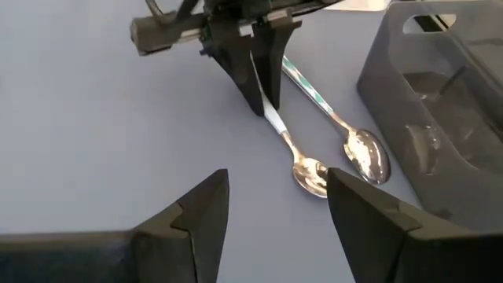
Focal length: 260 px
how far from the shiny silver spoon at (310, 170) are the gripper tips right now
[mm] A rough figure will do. About 118 millimetres.
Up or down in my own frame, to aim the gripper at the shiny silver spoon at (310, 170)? Down.
